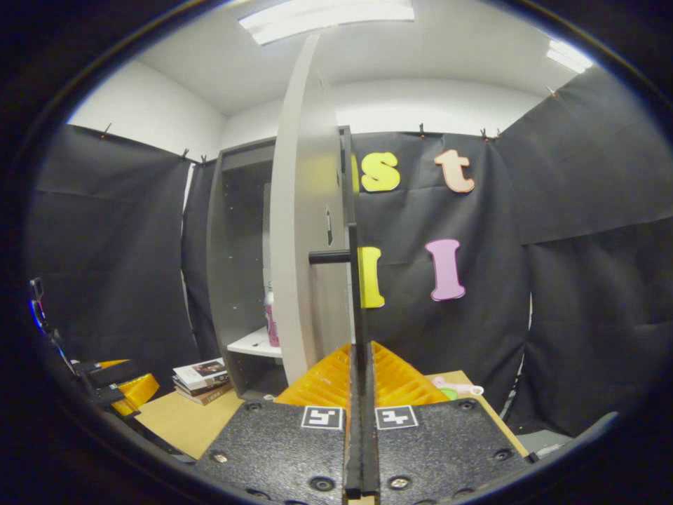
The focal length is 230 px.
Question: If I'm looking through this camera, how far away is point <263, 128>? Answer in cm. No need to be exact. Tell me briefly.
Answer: The z-distance from the camera to point <263, 128> is 146 centimetres.

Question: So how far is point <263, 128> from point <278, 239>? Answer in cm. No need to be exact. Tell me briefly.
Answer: A string stretched from point <263, 128> to point <278, 239> would measure 181 centimetres.

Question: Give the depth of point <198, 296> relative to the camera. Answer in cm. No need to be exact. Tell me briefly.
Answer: From the lens, point <198, 296> is about 108 centimetres away.

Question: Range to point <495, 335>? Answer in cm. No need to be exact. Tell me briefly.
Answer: Relative to the camera, point <495, 335> sits at a depth of 84 centimetres.

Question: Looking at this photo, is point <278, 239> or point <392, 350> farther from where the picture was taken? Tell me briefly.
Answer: In this photo, of point <278, 239> and point <392, 350>, the more distant one is point <392, 350>.

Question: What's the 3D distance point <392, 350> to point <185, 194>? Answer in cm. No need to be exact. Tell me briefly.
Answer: The distance separating point <392, 350> and point <185, 194> is roughly 154 centimetres.

